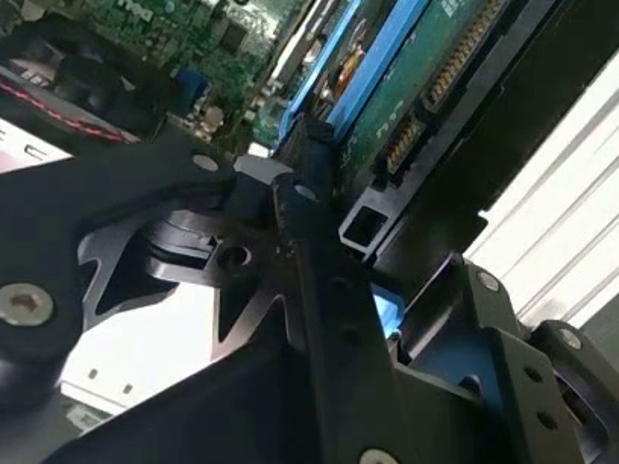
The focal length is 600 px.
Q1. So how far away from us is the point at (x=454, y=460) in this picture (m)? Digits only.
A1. 0.078

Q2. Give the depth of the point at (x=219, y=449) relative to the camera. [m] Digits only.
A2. 0.067

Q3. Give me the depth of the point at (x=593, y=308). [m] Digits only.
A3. 0.560

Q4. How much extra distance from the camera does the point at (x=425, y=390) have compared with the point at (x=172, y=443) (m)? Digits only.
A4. 0.022

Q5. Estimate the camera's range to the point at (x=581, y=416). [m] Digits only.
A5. 0.105

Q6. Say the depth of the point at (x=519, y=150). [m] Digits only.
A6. 0.120

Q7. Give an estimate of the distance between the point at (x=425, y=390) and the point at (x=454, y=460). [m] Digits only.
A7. 0.012

